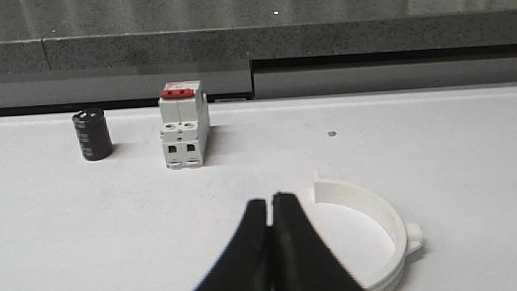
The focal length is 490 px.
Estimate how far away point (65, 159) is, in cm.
50.3
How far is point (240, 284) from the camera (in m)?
0.077
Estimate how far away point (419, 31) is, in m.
0.535
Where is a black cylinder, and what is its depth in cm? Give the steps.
Position in the image: (93, 134)
Opposite edges: (86, 109), (100, 159)
Span in the image = √((100 − 86)² + (159 − 109)²) = 52 px
Actual span ≈ 5.3 cm
Depth = focal length × actual span / span in the image = 490 × 5.3 / 52 = 49.9 cm
